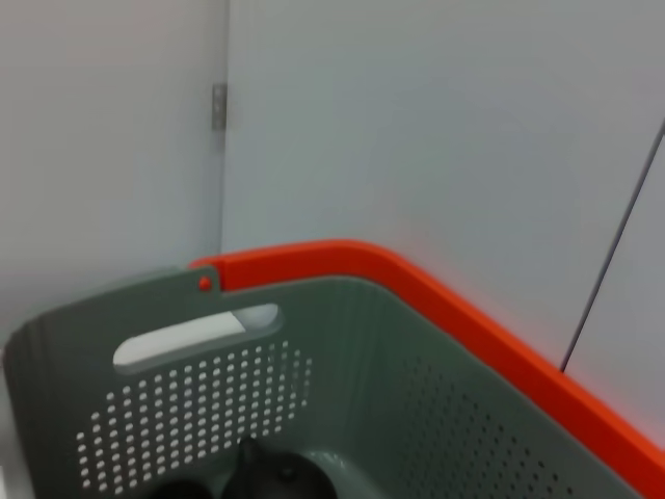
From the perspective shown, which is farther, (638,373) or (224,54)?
(224,54)

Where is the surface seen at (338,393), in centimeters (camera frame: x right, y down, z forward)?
(-0.1, 11.3, 50.7)

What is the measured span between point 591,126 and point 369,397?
0.890 ft

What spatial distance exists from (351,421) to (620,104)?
1.063 feet

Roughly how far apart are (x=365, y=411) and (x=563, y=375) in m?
0.194

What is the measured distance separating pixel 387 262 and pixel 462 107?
11.8 cm

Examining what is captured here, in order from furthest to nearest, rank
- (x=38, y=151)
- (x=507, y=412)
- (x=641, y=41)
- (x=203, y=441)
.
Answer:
(x=38, y=151) > (x=203, y=441) > (x=507, y=412) > (x=641, y=41)

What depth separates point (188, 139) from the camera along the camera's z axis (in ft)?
2.098

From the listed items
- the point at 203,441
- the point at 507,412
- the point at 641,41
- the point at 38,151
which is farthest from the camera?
the point at 38,151

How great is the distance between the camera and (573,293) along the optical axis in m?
0.349

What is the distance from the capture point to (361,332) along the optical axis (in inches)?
18.68

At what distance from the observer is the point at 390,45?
43.1 centimetres

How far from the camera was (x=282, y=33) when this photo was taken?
538mm

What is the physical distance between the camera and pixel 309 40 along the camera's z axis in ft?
1.671

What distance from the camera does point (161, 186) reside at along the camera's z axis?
652mm

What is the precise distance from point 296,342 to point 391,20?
0.772 ft

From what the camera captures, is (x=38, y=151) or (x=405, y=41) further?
(x=38, y=151)

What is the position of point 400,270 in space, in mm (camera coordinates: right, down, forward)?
(43, 12, 437)

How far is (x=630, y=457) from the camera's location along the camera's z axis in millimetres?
321

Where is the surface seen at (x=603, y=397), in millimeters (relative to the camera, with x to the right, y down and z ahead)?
(143, 78, 343)

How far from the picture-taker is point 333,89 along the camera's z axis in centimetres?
49.4

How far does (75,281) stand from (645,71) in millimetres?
567

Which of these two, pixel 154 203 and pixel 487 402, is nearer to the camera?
pixel 487 402
